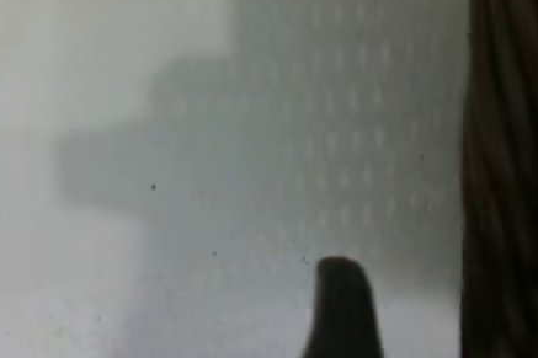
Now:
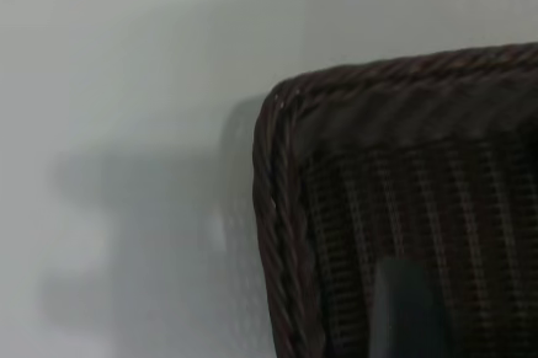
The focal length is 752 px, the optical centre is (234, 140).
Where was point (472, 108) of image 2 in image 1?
out of view
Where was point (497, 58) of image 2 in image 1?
out of view
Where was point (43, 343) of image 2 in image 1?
out of view
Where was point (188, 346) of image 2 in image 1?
[231, 241]
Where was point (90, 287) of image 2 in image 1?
[40, 115]
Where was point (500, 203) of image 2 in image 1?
out of view
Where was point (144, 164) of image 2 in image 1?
out of view
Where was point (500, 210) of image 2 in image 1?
out of view
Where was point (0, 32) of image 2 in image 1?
out of view
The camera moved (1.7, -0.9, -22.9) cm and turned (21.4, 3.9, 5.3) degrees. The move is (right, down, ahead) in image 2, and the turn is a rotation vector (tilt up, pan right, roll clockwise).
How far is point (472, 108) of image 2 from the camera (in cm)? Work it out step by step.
Match in image 1: out of view, so can't triangulate
Depth by eye: about 39.0 cm
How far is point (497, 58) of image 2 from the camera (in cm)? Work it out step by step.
Match in image 1: out of view, so can't triangulate
Depth by eye: about 33.6 cm
